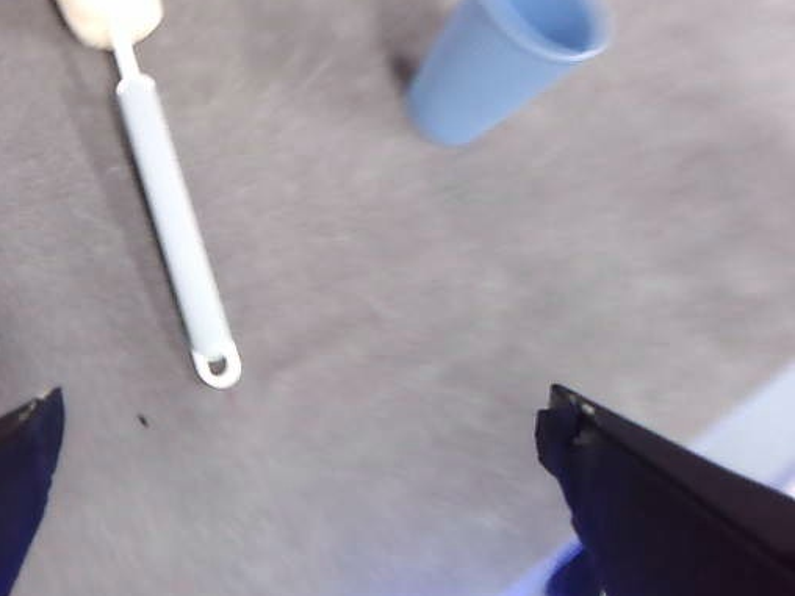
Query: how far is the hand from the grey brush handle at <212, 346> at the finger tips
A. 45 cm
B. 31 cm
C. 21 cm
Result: C. 21 cm
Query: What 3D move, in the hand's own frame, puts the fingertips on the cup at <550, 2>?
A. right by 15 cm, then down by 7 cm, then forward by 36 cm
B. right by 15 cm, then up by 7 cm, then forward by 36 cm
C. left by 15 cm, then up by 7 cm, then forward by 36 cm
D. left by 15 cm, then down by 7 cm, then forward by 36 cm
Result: B. right by 15 cm, then up by 7 cm, then forward by 36 cm
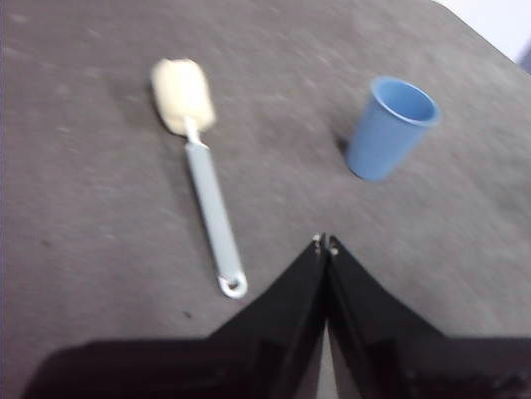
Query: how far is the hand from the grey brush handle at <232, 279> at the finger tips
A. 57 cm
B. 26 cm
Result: B. 26 cm
